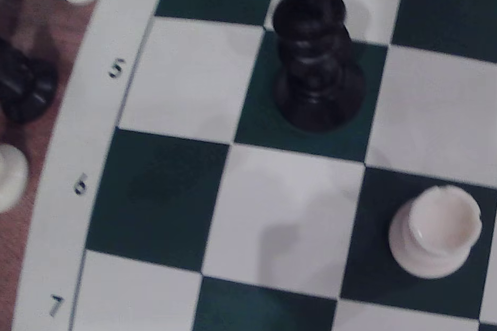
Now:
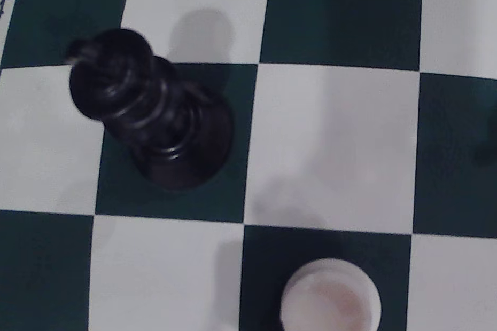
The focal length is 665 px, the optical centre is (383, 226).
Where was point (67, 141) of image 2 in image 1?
[212, 82]
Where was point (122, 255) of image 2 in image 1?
[252, 179]
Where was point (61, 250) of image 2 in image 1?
[193, 170]
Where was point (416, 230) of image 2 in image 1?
out of view
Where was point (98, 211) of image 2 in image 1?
[236, 141]
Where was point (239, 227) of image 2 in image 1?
[361, 167]
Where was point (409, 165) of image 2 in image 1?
out of view
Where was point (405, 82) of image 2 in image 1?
out of view
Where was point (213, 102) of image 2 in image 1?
[352, 64]
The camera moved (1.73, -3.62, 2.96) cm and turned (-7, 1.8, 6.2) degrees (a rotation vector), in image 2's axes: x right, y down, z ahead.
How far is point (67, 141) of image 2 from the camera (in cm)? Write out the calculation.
Same point in image 1: (212, 82)
Lens distortion: too large to triangulate
Depth: about 14.2 cm
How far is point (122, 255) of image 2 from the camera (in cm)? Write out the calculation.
Same point in image 1: (252, 179)
Lens distortion: too large to triangulate
Depth: about 14.1 cm
